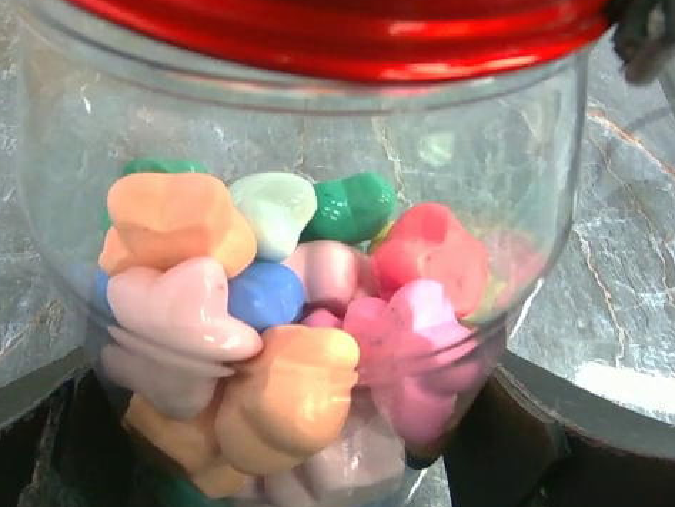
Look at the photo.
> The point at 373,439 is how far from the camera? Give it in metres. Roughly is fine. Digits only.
0.08
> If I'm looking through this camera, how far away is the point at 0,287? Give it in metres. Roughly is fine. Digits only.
0.15
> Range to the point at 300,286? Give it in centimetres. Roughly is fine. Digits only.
8
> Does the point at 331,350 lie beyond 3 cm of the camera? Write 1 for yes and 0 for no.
1
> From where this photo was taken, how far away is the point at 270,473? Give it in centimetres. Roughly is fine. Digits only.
8
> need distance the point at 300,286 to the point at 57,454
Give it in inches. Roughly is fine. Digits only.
2
